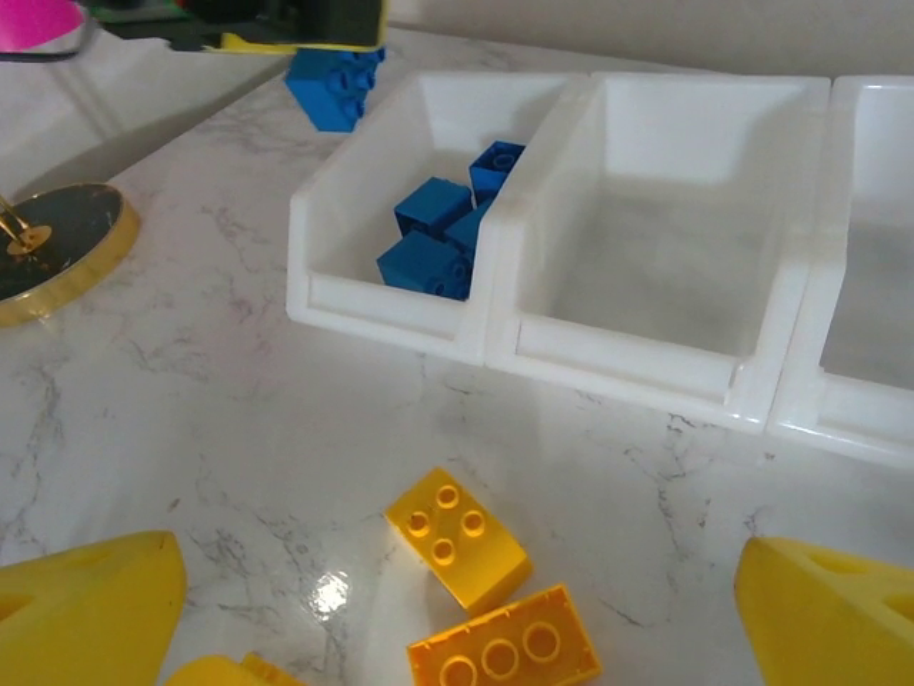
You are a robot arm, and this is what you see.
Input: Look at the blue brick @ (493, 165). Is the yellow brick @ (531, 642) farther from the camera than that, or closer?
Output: closer
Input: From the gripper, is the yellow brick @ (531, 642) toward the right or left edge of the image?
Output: right
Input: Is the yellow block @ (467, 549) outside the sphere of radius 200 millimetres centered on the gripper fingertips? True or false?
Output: False.
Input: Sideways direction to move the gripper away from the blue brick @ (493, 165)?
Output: left
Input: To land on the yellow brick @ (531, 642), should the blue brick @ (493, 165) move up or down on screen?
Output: down
